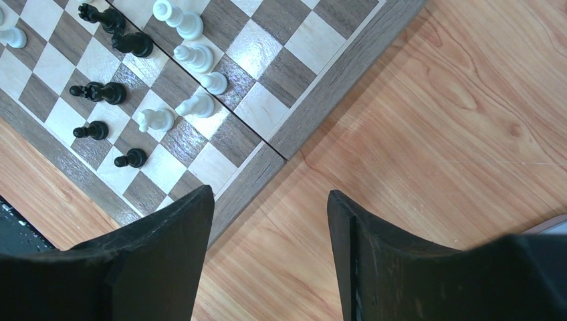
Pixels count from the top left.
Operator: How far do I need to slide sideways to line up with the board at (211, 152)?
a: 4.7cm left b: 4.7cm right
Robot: a
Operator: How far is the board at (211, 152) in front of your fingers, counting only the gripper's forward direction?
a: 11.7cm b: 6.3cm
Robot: b
